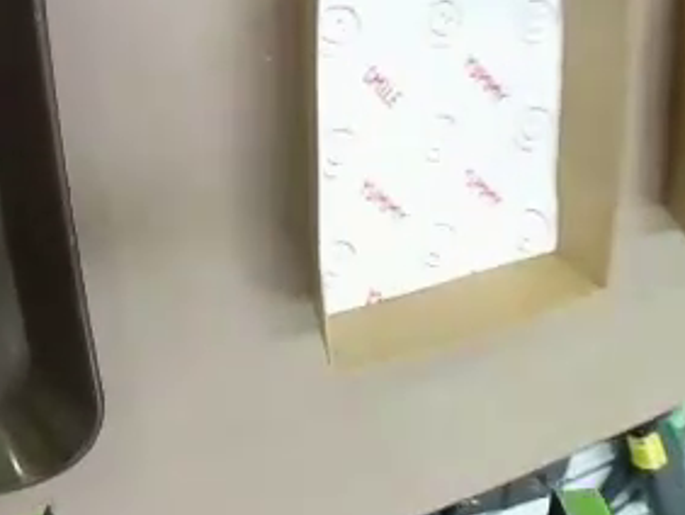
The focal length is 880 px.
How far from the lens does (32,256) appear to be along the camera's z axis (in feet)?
0.868

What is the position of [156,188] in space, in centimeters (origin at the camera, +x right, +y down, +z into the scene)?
(-6.2, -2.3, 28.8)

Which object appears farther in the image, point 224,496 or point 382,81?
point 224,496

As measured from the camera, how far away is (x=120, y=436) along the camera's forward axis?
12.43 inches

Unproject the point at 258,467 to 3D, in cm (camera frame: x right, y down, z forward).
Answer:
(-3.4, 8.6, 35.1)

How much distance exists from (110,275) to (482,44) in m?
0.160

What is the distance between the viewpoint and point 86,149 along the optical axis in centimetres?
27.3

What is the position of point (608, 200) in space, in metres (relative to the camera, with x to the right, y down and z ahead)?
(0.109, -0.023, 0.351)

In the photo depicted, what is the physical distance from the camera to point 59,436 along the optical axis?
27.8cm

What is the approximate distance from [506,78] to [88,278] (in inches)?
6.85

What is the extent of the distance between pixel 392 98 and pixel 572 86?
82mm

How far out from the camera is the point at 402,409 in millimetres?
376

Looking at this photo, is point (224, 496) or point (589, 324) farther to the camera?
point (589, 324)

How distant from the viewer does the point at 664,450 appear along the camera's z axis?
0.688 m

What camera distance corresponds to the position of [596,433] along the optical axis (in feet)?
1.483

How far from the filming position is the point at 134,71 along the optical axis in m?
0.271

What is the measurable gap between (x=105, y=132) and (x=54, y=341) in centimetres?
7.0

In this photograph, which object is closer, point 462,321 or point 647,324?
point 462,321

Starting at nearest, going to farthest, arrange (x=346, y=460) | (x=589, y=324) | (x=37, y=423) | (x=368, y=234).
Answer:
(x=37, y=423) < (x=368, y=234) < (x=346, y=460) < (x=589, y=324)

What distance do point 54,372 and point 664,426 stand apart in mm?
542

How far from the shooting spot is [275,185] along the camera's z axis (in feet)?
1.015

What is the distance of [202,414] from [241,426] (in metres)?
0.018

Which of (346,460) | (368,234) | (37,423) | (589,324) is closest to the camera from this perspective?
(37,423)
